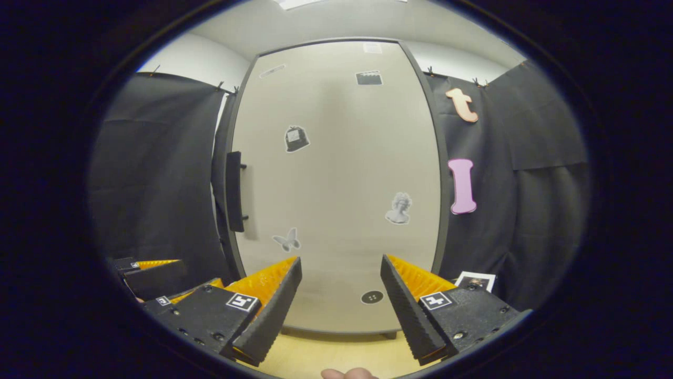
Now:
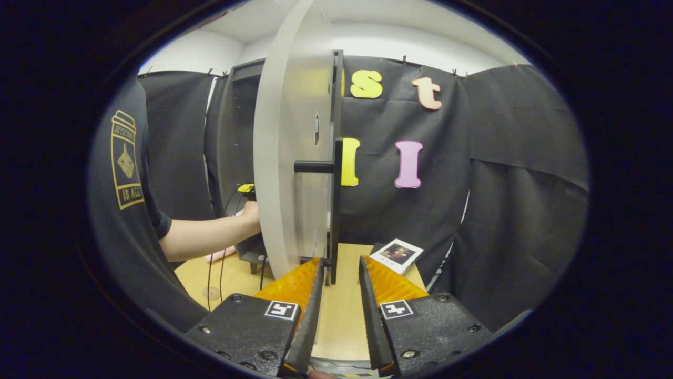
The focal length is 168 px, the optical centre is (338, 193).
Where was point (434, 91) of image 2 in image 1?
[467, 103]
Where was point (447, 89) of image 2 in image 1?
[476, 100]
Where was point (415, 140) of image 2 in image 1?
[464, 157]
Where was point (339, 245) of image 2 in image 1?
hidden
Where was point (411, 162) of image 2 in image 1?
[465, 183]
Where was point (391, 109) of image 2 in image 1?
[435, 124]
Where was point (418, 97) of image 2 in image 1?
[455, 109]
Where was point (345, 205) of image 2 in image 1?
hidden
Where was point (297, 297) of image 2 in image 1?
on the gripper
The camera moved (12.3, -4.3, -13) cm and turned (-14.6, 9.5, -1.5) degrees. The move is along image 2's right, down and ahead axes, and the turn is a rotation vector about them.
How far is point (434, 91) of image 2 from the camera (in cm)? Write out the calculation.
In image 1: (467, 103)
Lens distortion: too large to triangulate
Estimated depth ≈ 74.8 cm
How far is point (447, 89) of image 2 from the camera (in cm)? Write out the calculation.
In image 1: (476, 100)
Lens distortion: too large to triangulate
Estimated depth ≈ 72.5 cm
